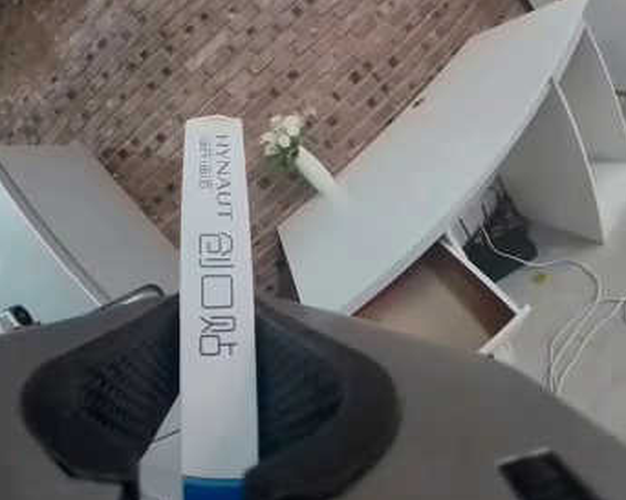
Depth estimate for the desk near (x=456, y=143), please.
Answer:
66.9 centimetres
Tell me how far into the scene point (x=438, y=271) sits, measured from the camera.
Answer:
75.0 centimetres
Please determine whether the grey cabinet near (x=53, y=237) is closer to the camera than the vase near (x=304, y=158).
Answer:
Yep
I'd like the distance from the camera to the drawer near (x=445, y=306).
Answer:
70.7 centimetres
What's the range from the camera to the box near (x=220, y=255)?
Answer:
9.5 centimetres
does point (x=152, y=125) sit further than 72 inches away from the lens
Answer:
Nope
